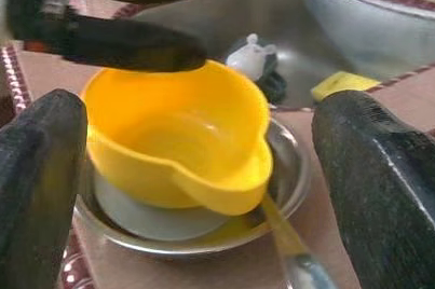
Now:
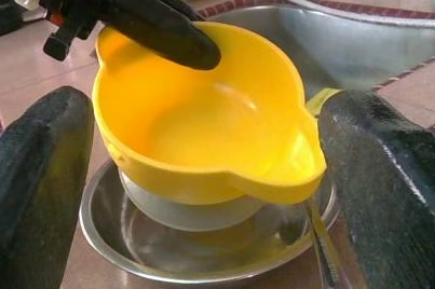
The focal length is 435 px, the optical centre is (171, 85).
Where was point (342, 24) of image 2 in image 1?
[365, 9]
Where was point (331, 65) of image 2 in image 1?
[349, 49]
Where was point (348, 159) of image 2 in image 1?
on the gripper
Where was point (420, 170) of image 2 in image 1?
on the gripper
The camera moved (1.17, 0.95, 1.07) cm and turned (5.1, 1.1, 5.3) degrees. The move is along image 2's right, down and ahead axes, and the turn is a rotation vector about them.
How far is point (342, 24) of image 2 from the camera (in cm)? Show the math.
Match in image 1: (365, 9)
Lens distortion: small
Without the rotation = (365, 9) rotated by (-5.1, -1.1, -5.3) degrees = (347, 32)
Shift in y = 32 − 24 = 8 px, too small to triangulate
Depth by eye ≈ 60.4 cm
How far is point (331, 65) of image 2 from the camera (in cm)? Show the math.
Match in image 1: (349, 49)
Lens distortion: small
Without the rotation = (349, 49) rotated by (-5.1, -1.1, -5.3) degrees = (336, 72)
Shift in y = 72 − 65 = 7 px, too small to triangulate
Depth by eye ≈ 65.1 cm
